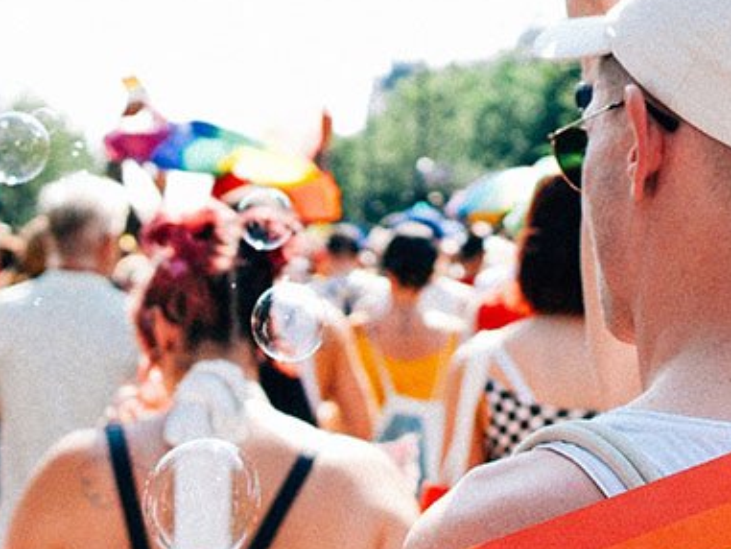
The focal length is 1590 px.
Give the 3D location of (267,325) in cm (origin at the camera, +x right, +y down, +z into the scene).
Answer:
(-18, 9, 293)

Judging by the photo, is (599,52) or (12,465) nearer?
(599,52)

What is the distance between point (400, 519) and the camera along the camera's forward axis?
270 cm

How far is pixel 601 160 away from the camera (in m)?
1.40

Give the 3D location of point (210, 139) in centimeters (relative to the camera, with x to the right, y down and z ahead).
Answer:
(-52, -45, 541)

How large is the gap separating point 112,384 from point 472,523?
4022 mm

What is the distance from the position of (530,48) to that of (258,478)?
3.94 ft

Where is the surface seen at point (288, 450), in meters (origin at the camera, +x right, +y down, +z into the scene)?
(-0.13, 0.30, 2.67)

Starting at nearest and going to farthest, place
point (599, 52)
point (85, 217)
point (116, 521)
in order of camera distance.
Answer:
point (599, 52)
point (116, 521)
point (85, 217)

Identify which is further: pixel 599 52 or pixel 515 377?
pixel 515 377

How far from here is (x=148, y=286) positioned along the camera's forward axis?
2861mm

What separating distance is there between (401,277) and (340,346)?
1.52 meters

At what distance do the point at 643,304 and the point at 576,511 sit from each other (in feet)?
0.95

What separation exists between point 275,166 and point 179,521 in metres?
2.71

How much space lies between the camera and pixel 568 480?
46.2 inches

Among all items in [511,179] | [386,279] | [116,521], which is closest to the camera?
[116,521]

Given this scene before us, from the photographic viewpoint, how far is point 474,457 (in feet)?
13.4

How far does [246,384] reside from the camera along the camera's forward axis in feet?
9.10

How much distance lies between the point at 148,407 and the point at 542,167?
181 centimetres

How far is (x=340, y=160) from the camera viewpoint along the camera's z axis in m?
29.0

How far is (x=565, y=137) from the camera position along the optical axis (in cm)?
161

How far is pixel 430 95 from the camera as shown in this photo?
2623 cm

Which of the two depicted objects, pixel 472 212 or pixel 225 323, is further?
pixel 472 212
